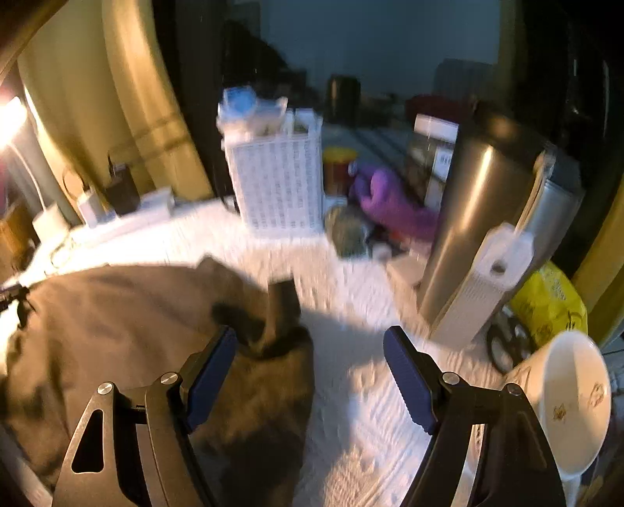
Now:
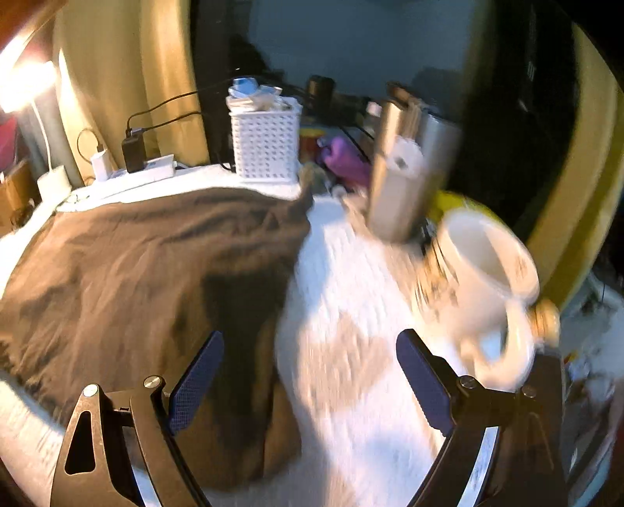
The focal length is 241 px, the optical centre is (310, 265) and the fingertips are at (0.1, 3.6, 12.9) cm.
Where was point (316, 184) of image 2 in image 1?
[350, 243]
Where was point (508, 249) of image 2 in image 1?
[590, 376]
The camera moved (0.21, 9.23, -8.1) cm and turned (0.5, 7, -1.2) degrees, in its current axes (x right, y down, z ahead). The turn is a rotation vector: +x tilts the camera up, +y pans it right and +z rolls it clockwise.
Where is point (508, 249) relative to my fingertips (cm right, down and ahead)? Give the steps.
In image 1: (590, 376)
Lens distortion: too large to triangulate
Estimated depth ≈ 16.2 cm
Right of the camera ≈ 17.8 cm
Down from the camera ≈ -1.5 cm
From the fingertips = (right, down, depth) − fingertips = (17.8, -1.5, 16.2) − (0.1, 3.6, 12.9) = (17.7, -5.1, 3.3) cm
Would the fingertips close on that exact spot? no
